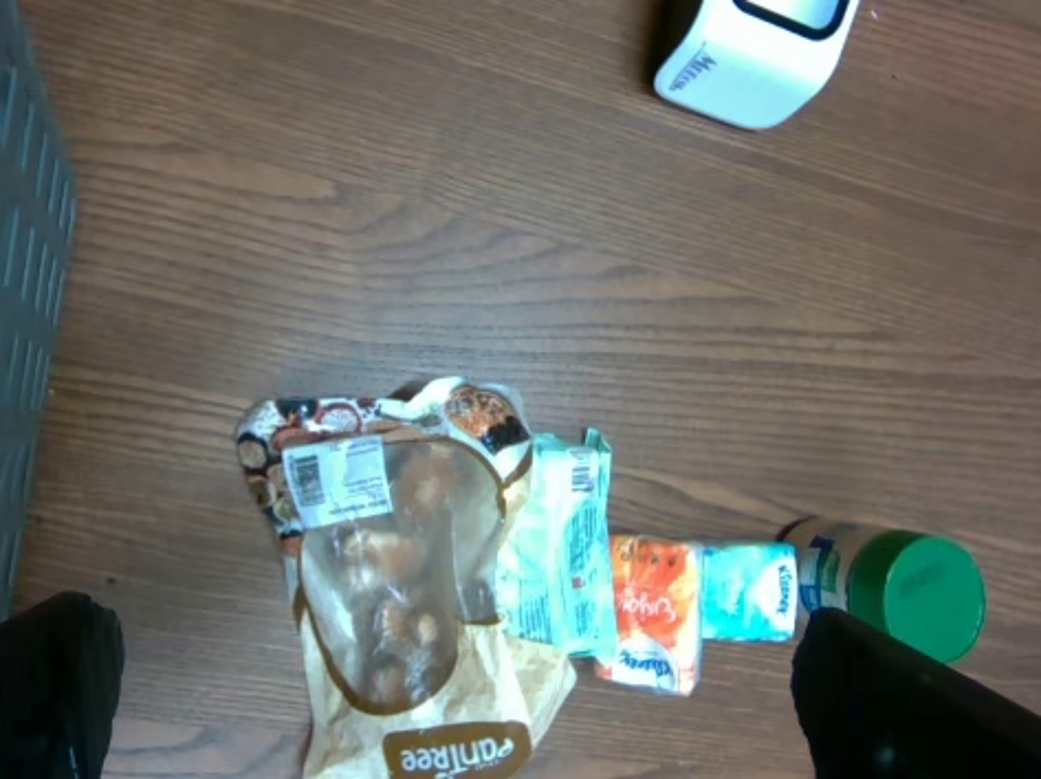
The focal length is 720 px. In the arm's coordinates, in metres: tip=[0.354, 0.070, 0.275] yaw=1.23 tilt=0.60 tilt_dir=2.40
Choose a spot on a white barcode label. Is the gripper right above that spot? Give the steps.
White barcode label: pixel (340, 485)
Going straight down, the gripper lands at: (309, 503)
Offset right in the picture: about 0.014 m
Offset up in the picture: about 0.009 m
Picture right, in the arm's axes = (cos(yaw), sin(yaw)) = (cos(1.23), sin(1.23)) = (0.334, 0.942)
Picture up, in the arm's axes = (-sin(yaw), cos(yaw)) = (-0.942, 0.334)
Move = offset right * picture right + offset up * picture up = 0.014 * (0.334, 0.942) + 0.009 * (-0.942, 0.334) = (-0.004, 0.016) m
New position = tip + move = (0.354, 0.070) + (-0.004, 0.016) = (0.350, 0.086) m
Length of the move = sqrt((-0.004)^2 + 0.016^2) = 0.016 m
Lined up (within 0.02 m)? 0.016 < 0.02, so yes
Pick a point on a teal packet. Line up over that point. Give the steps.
Teal packet: pixel (749, 571)
Going straight down, the gripper lands at: (309, 503)
Offset right in the picture: about 0.244 m
Offset up in the picture: about -0.041 m
Picture right, in the arm's axes = (cos(yaw), sin(yaw)) = (cos(1.23), sin(1.23)) = (0.334, 0.942)
Picture up, in the arm's axes = (-sin(yaw), cos(yaw)) = (-0.942, 0.334)
Move = offset right * picture right + offset up * picture up = 0.244 * (0.334, 0.942) + (-0.041) * (-0.942, 0.334) = (0.120, 0.216) m
New position = tip + move = (0.354, 0.070) + (0.120, 0.216) = (0.474, 0.286) m
Length of the move = sqrt(0.120^2 + 0.216^2) = 0.247 m
Lined up to begin with (within 0.02 m)? 0.247 >= 0.02, so no
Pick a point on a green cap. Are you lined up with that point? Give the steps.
Green cap: pixel (916, 577)
Going straight down, the gripper lands at: (309, 503)
Offset right in the picture: about 0.299 m
Offset up in the picture: about -0.037 m
Picture right, in the arm's axes = (cos(yaw), sin(yaw)) = (cos(1.23), sin(1.23)) = (0.334, 0.942)
Picture up, in the arm's axes = (-sin(yaw), cos(yaw)) = (-0.942, 0.334)
Move = offset right * picture right + offset up * picture up = 0.299 * (0.334, 0.942) + (-0.037) * (-0.942, 0.334) = (0.135, 0.269) m
New position = tip + move = (0.354, 0.070) + (0.135, 0.269) = (0.489, 0.339) m
Length of the move = sqrt(0.135^2 + 0.269^2) = 0.301 m
Lined up (within 0.02 m)? 0.301 >= 0.02, so no
